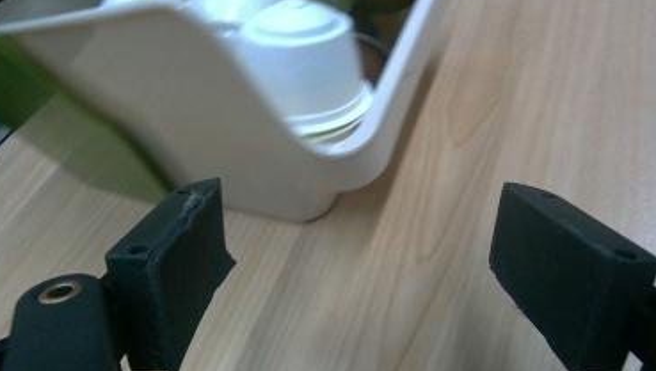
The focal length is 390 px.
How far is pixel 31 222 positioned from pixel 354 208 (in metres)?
0.26

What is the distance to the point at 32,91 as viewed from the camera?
0.507 feet

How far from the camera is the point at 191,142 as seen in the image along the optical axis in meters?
0.15

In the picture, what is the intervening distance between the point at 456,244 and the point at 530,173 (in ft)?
0.14

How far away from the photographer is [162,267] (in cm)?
6.7

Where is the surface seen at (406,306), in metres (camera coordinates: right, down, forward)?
(0.029, 0.044, 0.141)

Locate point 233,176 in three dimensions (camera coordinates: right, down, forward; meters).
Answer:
(-0.040, -0.004, 0.164)

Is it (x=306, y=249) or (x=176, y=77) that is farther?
(x=306, y=249)

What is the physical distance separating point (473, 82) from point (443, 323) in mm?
123

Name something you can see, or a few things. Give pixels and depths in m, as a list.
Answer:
- white cup [306,61]: 0.122 m
- tray [285,158]: 0.130 m

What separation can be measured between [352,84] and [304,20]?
26mm

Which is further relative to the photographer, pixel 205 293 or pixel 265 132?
pixel 265 132

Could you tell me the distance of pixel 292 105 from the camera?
127 millimetres

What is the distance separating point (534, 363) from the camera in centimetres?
11.6

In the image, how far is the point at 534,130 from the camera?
165 millimetres

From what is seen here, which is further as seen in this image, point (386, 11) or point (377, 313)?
point (386, 11)

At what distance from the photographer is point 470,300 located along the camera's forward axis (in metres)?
0.13

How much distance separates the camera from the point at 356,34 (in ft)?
0.54
